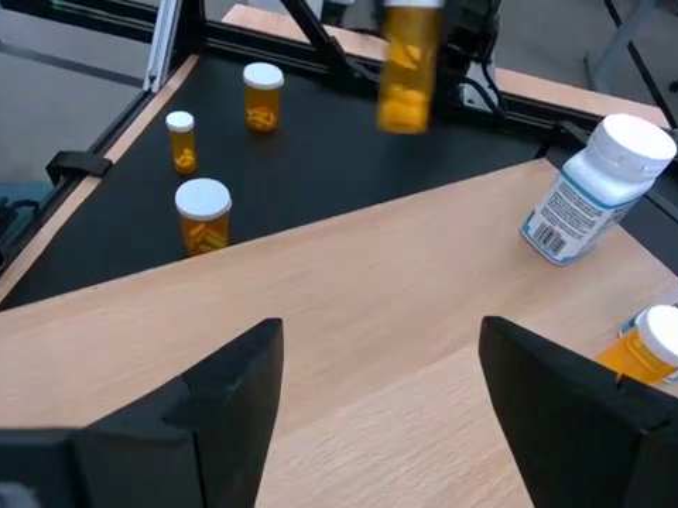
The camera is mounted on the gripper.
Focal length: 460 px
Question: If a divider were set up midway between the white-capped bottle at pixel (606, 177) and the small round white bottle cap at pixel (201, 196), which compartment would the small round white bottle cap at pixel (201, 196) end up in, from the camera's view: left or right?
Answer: Left

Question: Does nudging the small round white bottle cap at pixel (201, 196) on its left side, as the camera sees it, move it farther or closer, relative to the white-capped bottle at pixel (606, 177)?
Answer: Closer

